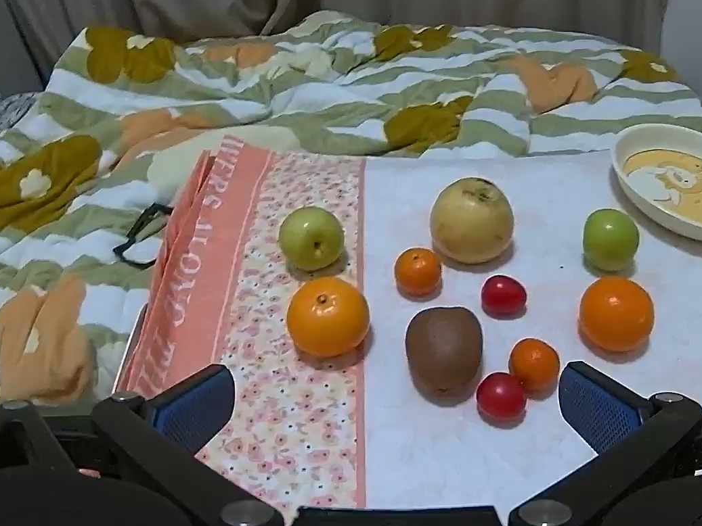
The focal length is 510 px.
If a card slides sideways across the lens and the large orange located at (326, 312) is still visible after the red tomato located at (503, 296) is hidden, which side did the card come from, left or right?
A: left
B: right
B: right
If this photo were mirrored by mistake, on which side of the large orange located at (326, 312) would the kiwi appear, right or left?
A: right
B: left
B: left
